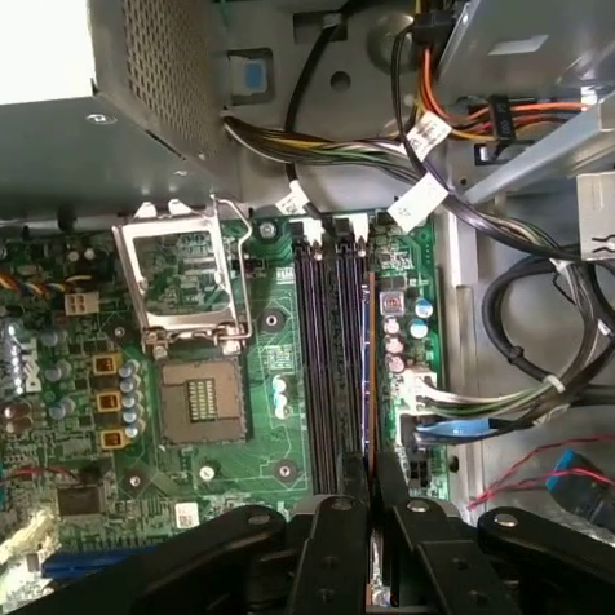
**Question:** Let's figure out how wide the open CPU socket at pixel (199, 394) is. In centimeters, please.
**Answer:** 4.0

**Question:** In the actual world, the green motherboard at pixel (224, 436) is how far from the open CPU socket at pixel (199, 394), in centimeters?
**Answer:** 2.4

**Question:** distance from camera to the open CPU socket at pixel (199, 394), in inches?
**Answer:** 9.8

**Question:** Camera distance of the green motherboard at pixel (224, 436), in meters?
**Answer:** 0.251

